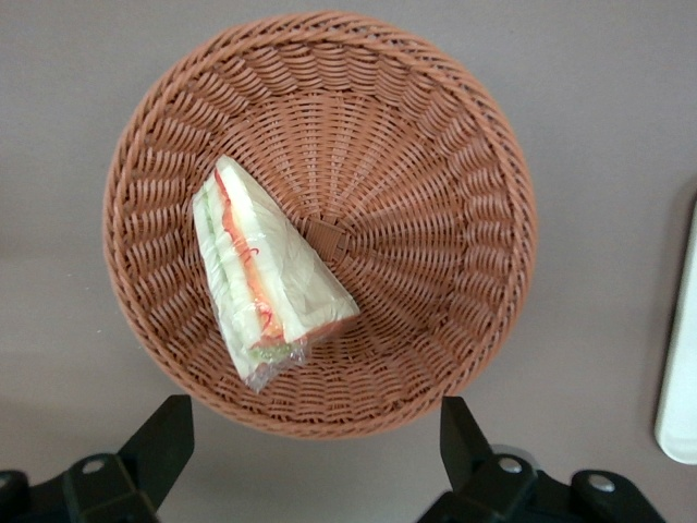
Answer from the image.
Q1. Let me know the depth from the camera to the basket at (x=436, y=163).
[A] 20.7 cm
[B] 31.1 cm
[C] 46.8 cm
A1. [B] 31.1 cm

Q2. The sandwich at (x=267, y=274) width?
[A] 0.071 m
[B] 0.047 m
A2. [A] 0.071 m

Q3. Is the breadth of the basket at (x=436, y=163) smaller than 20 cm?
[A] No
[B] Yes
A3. [A] No

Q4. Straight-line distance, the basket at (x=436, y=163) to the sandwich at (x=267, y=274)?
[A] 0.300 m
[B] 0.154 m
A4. [B] 0.154 m

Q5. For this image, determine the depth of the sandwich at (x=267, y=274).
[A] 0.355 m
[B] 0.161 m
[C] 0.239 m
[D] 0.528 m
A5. [C] 0.239 m

